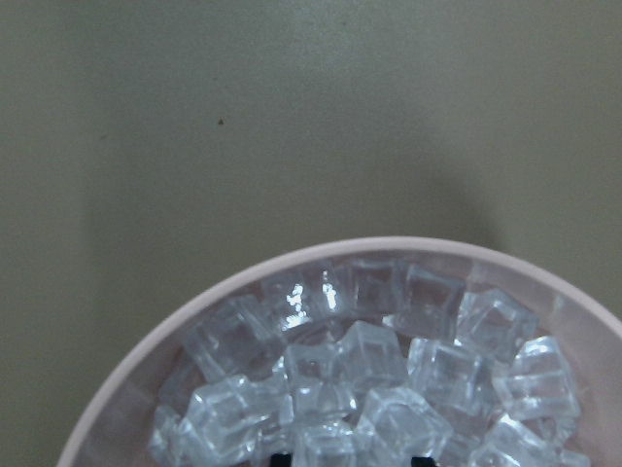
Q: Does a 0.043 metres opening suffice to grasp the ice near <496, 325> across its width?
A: yep
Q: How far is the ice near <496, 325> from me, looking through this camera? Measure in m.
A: 0.160
